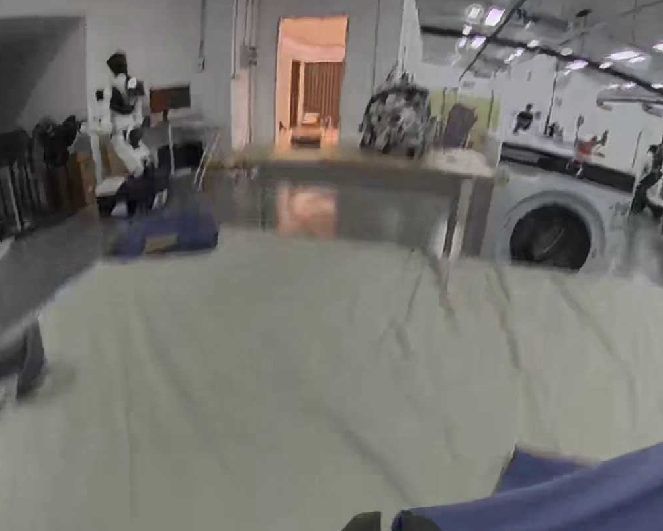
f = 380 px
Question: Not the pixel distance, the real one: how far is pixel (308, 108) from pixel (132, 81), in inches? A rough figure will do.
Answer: 141 inches.

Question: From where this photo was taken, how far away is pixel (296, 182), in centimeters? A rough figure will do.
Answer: 138 centimeters.

